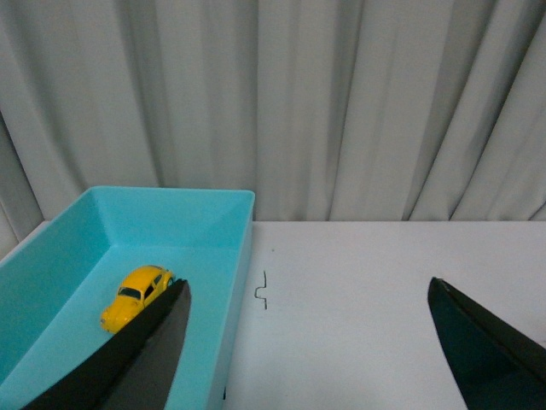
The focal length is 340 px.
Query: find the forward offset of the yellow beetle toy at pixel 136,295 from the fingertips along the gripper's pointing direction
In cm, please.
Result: 21.5 centimetres
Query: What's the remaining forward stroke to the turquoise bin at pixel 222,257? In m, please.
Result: 0.330 metres
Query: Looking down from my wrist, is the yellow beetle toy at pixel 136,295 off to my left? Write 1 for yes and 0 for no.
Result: 1
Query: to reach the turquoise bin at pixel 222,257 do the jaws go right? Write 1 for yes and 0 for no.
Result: 0
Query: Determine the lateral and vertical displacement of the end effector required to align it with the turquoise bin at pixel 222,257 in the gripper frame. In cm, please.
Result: left 8.4 centimetres; down 24.8 centimetres
